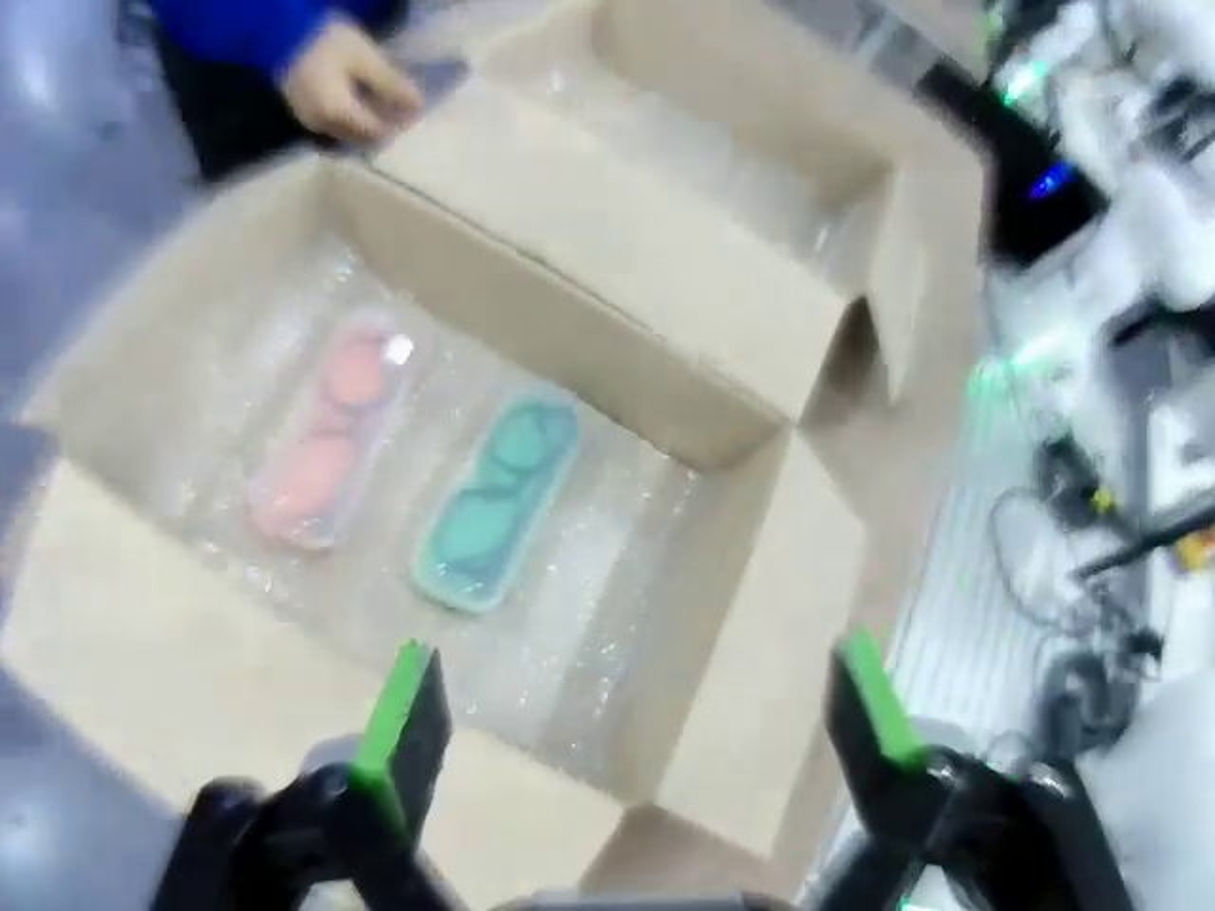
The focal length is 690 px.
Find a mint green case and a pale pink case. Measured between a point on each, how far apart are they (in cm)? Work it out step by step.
Mint green case: at (496, 496), depth ≈ 43.0 cm
Pale pink case: at (327, 433), depth ≈ 43.0 cm
Difference in the image plane ≈ 12.2 cm
Depth difference = 43.0 - 43.0 = 0.0 cm
Straight-line distance = sqrt(difference in the image plane^2 + depth difference^2) = sqrt(12.2^2 + 0.0^2) = 12.2 cm
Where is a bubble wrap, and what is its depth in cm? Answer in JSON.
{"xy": [572, 572], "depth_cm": 45.5}
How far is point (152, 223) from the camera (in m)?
1.349
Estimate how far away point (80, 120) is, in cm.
136.4
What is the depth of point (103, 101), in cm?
140.7
